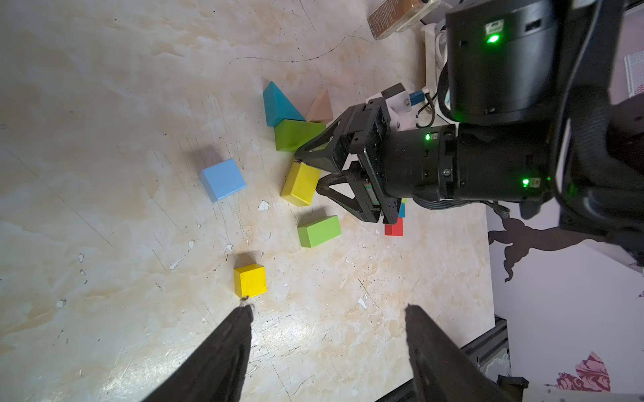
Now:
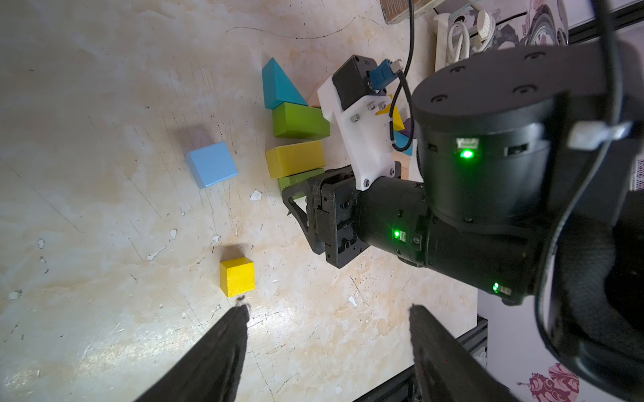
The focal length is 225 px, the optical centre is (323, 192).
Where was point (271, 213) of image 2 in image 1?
[278, 222]
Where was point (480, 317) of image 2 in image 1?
[498, 317]
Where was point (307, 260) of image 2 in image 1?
[315, 264]
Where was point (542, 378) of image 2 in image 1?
[570, 377]
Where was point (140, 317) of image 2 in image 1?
[164, 322]
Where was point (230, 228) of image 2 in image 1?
[241, 237]
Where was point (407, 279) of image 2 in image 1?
[416, 280]
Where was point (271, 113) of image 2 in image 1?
[272, 130]
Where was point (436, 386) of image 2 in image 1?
on the gripper
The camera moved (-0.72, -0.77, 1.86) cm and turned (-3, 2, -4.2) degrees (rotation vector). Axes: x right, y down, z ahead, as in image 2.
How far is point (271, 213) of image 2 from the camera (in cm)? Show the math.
In image 1: (278, 222)
Lens distortion: small
Without the rotation = (278, 222) rotated by (3, -2, 4.2) degrees = (268, 207)
Parallax in y = 207 - 213 = -6 px, too small to triangulate
Estimated depth ≈ 25.5 cm
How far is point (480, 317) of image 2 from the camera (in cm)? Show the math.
In image 1: (498, 317)
Lens distortion: small, but non-square pixels can throw off triangulation
Estimated depth ≈ 67.8 cm
